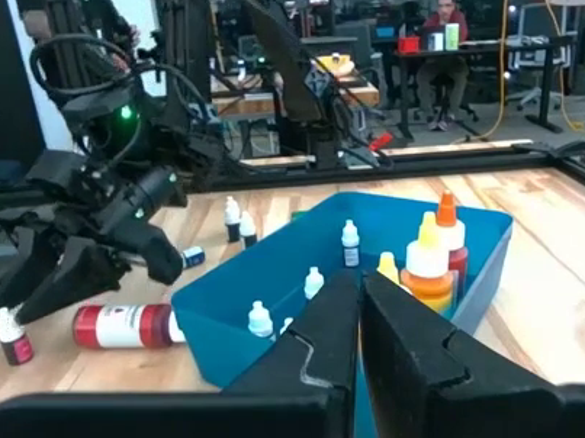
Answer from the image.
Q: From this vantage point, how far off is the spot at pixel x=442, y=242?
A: Around 28.8 centimeters.
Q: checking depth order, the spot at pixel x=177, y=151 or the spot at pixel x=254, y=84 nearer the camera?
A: The spot at pixel x=177, y=151.
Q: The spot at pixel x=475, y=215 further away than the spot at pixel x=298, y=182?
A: No.
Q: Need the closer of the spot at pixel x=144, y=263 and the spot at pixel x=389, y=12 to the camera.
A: The spot at pixel x=144, y=263.
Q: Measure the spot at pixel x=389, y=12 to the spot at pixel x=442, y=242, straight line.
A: Around 391.4 centimeters.
